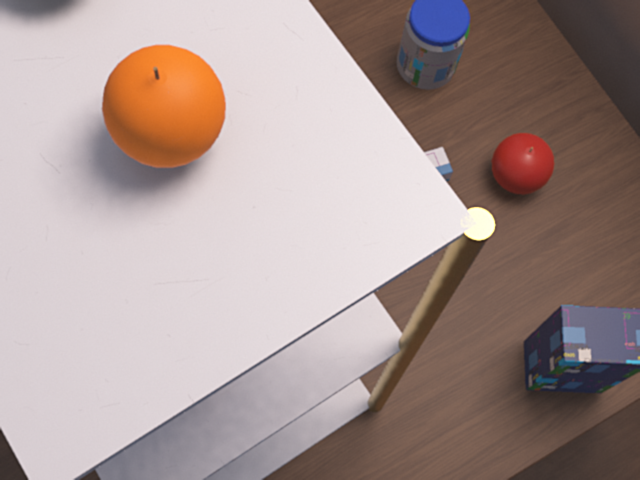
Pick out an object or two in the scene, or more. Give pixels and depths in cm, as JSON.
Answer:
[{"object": "box", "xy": [583, 349], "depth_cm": 101.3}]

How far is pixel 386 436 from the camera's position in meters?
1.140

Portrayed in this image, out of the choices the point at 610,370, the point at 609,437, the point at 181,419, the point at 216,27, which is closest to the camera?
the point at 216,27

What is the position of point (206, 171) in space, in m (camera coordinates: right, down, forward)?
(-0.070, -0.042, 0.564)

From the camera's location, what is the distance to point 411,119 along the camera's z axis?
4.244 feet

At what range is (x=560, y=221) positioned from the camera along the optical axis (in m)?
1.250

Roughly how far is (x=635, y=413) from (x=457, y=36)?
120.6 centimetres

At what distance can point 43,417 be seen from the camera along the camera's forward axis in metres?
0.509

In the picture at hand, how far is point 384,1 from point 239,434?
30.51 inches

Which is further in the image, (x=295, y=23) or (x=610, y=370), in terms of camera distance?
(x=610, y=370)

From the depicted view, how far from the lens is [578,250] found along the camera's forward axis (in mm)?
1236

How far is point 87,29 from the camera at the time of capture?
1.953ft

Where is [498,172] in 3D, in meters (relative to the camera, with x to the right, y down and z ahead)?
(0.238, -0.090, 1.220)

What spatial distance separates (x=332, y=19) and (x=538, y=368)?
0.588 m

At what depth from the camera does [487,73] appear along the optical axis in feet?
4.346

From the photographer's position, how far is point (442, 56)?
1223mm

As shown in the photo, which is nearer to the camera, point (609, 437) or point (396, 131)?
point (396, 131)

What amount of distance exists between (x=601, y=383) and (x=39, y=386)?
30.87 inches
